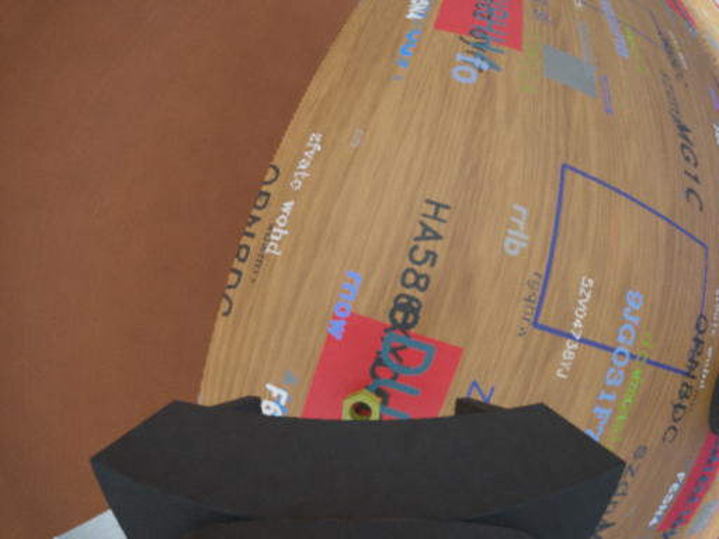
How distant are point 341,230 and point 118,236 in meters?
0.424

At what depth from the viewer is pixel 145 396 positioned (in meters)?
0.488

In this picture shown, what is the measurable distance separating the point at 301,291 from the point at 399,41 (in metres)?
0.203

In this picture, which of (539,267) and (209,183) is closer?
(539,267)

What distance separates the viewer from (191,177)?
0.488m

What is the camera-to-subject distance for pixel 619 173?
0.145 m

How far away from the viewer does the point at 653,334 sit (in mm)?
129

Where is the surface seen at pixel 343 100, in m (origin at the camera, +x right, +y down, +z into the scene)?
(-0.011, -0.118, 0.183)

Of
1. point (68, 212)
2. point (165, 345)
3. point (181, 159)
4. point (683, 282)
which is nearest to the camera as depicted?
point (683, 282)

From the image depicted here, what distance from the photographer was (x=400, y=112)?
175mm

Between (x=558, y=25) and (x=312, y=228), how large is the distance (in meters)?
0.294

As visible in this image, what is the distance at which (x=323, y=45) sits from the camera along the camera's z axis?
0.726 metres

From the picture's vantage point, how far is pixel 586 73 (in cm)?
15.6

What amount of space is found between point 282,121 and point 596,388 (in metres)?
0.826

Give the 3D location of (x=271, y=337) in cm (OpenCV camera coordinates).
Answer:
(-5.3, 4.1, 17.1)

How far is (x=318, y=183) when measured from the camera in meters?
0.178

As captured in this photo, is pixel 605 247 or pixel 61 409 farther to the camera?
pixel 61 409

